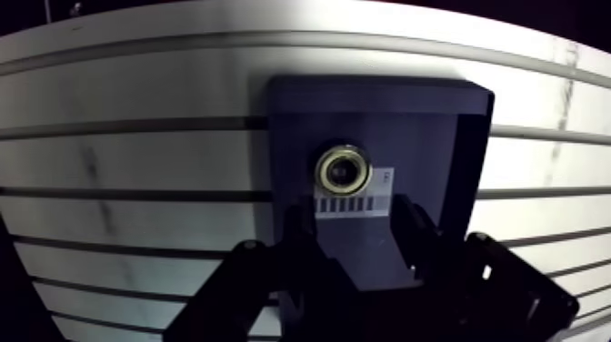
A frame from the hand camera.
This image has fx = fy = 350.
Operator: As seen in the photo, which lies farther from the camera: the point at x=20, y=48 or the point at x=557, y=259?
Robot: The point at x=557, y=259
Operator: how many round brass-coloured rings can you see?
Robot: there's just one.
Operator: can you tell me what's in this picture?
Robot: a black gripper is reaching toward a round brass-coloured ring on a striped white label, inside a dark bluish tray or box set against a pale slatted surface.
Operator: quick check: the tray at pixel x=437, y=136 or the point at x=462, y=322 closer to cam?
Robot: The point at x=462, y=322
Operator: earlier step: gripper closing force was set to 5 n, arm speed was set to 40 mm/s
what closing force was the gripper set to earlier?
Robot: the gripper's closing force was set to 5 n.
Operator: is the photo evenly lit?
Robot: no, the pale surface is bright in places while the middle and the corners are quite dark.
